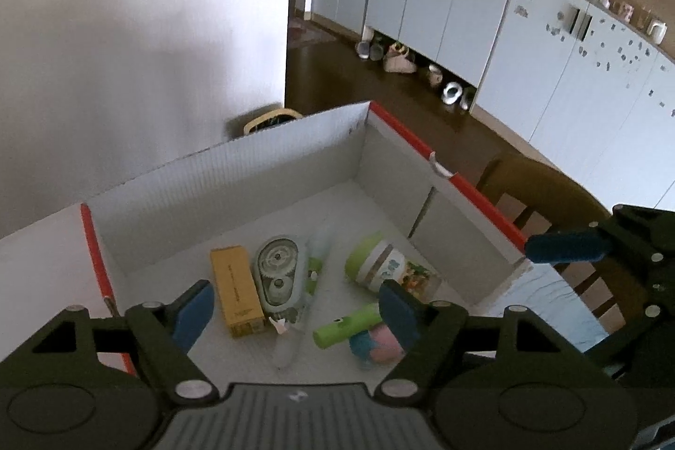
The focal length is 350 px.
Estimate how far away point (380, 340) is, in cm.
24.3
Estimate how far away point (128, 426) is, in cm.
4.4
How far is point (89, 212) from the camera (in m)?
0.22
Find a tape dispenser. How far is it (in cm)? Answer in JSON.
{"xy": [278, 270], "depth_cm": 28.5}
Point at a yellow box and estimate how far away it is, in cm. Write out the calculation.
Pixel: (235, 288)
Opposite edges: (225, 247), (249, 334)
Span in the image = √((249 − 225)² + (334 − 247)²) = 90 px
Actual span ≈ 7.4 cm
Depth = focal length × actual span / span in the image = 350 × 7.4 / 90 = 28.8 cm
